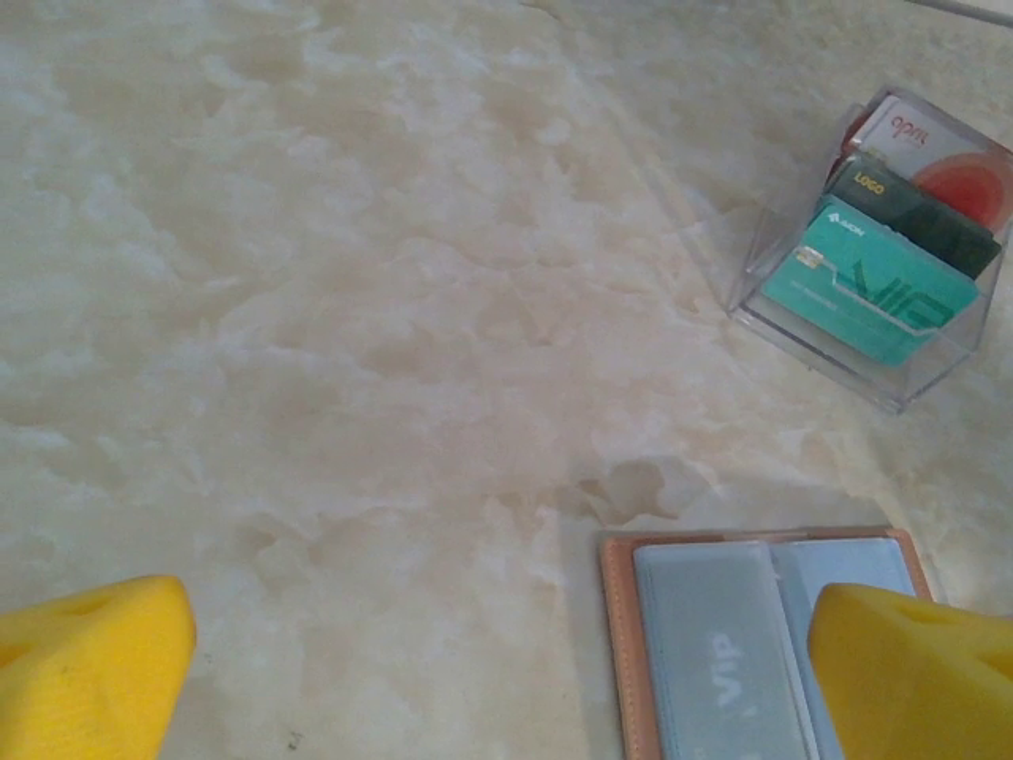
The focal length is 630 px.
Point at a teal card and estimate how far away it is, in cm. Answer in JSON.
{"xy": [863, 284], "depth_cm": 30.8}
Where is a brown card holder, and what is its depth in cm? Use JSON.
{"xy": [621, 597], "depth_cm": 24.1}
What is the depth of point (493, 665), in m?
0.22
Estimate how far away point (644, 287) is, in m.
0.32
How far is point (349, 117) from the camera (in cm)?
31.2
